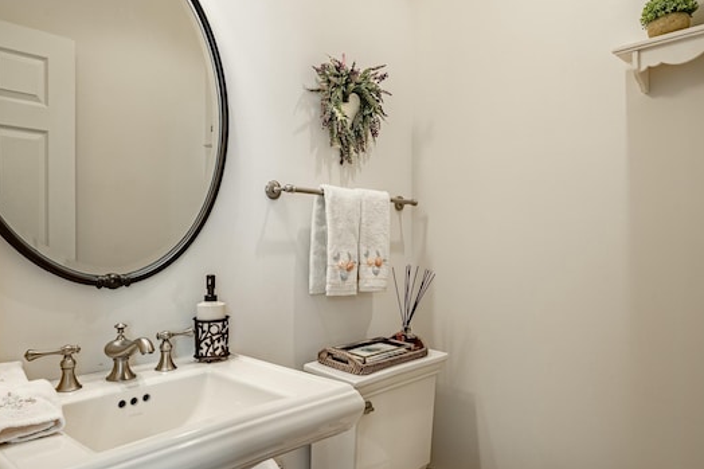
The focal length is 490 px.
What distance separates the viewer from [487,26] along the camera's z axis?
1.73 m

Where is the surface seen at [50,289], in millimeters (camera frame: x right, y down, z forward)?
(-634, 116, 1013)

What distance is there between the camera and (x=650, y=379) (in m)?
1.37

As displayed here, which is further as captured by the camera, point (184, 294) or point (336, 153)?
point (336, 153)

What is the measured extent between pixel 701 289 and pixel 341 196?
102 cm

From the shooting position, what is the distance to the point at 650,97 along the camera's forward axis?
4.56ft

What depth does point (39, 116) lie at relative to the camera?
102 centimetres

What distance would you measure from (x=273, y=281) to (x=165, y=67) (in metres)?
0.63

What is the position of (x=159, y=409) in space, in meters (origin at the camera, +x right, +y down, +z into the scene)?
(-0.42, 0.38, 1.04)

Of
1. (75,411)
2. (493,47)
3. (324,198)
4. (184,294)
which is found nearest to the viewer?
(75,411)

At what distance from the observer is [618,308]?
4.69 ft

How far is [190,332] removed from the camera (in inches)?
46.2

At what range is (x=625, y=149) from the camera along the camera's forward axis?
1.43 meters

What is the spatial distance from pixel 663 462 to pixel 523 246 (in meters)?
0.73

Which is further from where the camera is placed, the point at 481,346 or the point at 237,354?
the point at 481,346

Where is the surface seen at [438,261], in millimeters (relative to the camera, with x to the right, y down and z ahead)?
(332, 104, 1856)

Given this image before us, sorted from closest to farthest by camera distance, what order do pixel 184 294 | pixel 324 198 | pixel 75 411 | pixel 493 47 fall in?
pixel 75 411 → pixel 184 294 → pixel 324 198 → pixel 493 47

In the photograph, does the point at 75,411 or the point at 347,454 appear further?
the point at 347,454

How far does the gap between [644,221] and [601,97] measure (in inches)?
15.4

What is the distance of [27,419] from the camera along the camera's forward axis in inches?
27.6

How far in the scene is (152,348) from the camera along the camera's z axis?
0.98 meters

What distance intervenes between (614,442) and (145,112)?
1.59 meters

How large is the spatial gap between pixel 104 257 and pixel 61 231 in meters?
0.10
